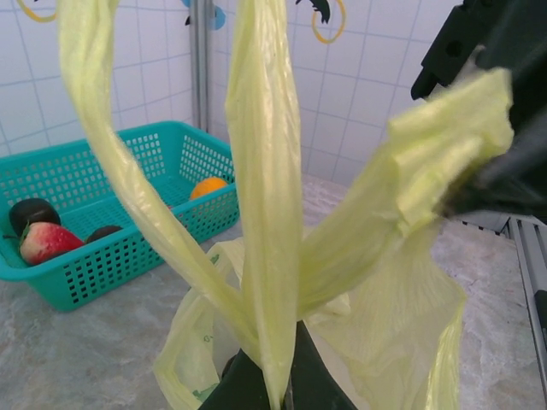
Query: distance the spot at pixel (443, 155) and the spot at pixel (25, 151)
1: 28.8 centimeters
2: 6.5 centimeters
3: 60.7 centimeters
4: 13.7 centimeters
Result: 3
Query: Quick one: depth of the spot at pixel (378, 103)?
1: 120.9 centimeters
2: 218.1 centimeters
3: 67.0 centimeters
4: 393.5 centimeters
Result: 3
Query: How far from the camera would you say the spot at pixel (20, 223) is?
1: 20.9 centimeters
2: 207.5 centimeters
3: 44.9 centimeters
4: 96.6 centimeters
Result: 3
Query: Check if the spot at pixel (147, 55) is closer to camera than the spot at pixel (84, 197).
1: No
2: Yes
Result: 1
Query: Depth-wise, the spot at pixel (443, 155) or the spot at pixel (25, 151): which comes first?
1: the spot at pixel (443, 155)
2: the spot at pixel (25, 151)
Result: 1
